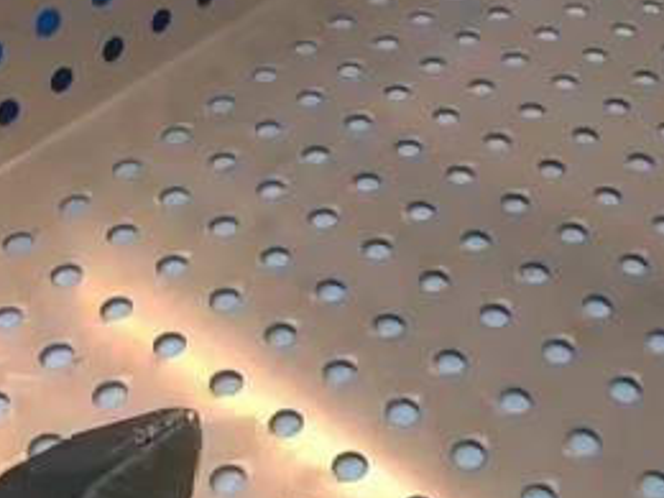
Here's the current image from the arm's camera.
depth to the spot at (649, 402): 20.6 cm
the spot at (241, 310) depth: 22.4 cm
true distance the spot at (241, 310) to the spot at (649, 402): 9.0 cm
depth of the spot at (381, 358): 21.5 cm
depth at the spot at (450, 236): 23.9 cm
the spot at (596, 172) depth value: 25.3 cm
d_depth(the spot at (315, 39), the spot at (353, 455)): 9.3 cm
